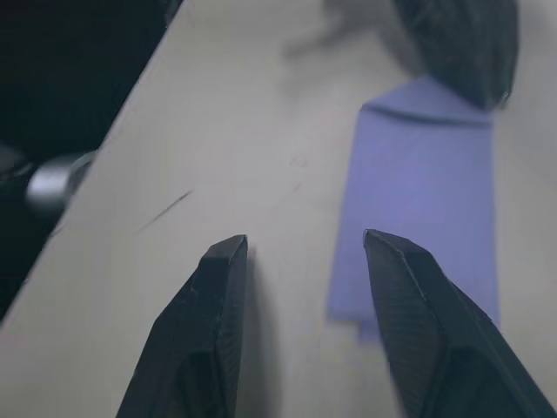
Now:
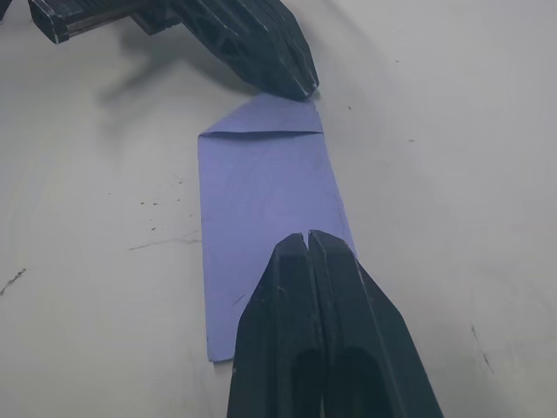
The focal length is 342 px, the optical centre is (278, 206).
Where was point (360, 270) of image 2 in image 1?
on the gripper
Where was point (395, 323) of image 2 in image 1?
on the gripper
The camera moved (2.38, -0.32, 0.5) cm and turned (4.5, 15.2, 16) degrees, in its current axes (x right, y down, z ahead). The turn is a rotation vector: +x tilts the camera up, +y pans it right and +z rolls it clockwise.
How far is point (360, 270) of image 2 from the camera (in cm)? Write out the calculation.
Same point in image 1: it moves with the camera, so can't triangulate
Estimated depth ≈ 7.5 cm
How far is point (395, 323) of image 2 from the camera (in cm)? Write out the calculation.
Same point in image 1: it moves with the camera, so can't triangulate
Estimated depth ≈ 6.6 cm
